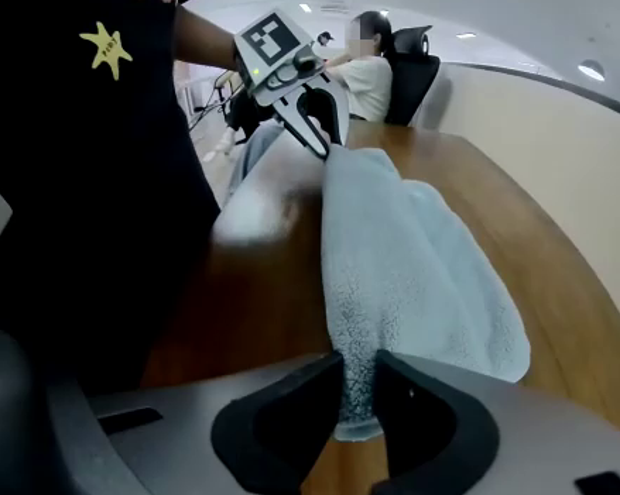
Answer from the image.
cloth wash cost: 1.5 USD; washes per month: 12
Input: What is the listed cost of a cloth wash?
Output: 1.5 USD
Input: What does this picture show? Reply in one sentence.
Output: A light blue-grey cloth is held between two grippers over a brown wooden table, with a person in dark clothing close by and someone in a white top seated in the background.
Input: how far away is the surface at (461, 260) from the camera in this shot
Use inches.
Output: 7.0
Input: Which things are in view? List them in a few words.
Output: Cloth, two grippers, wooden table, people, black chair, pale wall
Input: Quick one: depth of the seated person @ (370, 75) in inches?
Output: 29.6
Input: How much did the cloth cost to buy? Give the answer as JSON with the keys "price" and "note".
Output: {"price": null, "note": "can't tell from the photo"}
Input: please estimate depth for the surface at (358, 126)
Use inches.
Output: 23.0
